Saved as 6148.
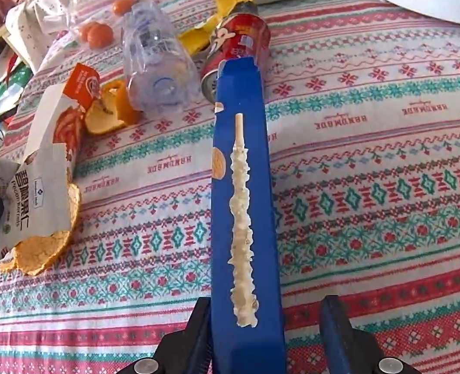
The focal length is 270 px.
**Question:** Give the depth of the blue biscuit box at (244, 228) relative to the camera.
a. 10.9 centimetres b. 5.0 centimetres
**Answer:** a

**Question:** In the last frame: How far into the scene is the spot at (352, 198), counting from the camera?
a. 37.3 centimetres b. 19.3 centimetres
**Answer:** b

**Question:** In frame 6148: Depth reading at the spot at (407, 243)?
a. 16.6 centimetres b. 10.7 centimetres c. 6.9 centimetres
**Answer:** a

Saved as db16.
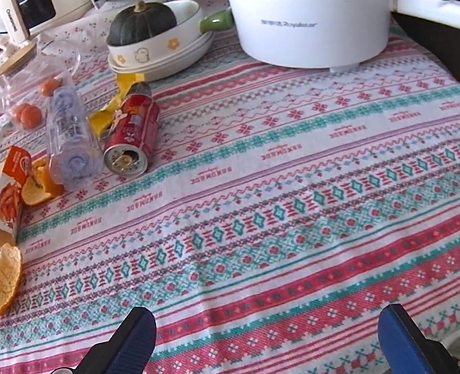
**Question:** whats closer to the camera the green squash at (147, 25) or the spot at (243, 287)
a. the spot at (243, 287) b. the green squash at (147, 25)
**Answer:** a

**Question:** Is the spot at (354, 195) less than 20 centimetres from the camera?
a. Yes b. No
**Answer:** b

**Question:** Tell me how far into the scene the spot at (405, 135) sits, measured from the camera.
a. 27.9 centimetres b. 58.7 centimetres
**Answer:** a

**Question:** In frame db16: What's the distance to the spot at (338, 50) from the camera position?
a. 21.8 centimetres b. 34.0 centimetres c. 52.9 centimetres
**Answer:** b

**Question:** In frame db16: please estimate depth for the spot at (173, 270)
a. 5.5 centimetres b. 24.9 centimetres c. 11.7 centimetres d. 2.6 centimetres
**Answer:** b

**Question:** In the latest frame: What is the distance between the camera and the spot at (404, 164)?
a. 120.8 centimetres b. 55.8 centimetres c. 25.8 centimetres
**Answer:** c

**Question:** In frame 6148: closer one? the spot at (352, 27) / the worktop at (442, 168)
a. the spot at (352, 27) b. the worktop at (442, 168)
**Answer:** b

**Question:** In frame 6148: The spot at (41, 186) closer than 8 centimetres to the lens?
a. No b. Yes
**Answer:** a

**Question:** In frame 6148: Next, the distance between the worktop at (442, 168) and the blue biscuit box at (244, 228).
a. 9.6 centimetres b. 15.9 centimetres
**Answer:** b

